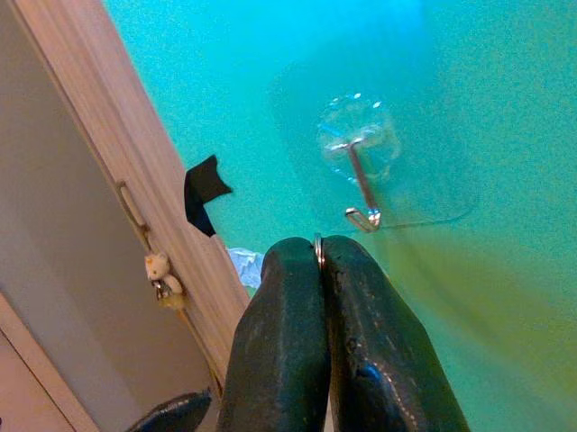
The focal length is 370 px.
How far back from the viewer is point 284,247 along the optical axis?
0.09m

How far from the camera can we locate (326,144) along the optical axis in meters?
0.12

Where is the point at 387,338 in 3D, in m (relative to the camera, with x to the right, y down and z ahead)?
(0.016, 0.021, 0.060)

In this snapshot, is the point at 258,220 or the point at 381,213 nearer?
the point at 381,213

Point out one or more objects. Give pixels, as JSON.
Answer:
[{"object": "thin metal key ring", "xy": [319, 253]}]

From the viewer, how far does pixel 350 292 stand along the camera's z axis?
0.07 meters

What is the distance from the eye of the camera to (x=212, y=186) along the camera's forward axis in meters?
0.18

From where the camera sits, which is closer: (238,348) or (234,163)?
(238,348)

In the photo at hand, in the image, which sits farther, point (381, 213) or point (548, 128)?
point (381, 213)

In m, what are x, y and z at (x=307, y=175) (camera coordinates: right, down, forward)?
(0.007, -0.013, 0.128)

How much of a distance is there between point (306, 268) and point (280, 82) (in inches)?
2.67

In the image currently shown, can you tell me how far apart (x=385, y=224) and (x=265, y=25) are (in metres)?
0.07

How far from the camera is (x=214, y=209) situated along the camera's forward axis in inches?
7.41

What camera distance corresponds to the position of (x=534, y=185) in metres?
0.09

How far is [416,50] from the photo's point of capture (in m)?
0.09

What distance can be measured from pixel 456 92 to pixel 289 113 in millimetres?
51

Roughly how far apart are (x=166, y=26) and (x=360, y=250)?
4.75 inches

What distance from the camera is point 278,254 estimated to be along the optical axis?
82 mm
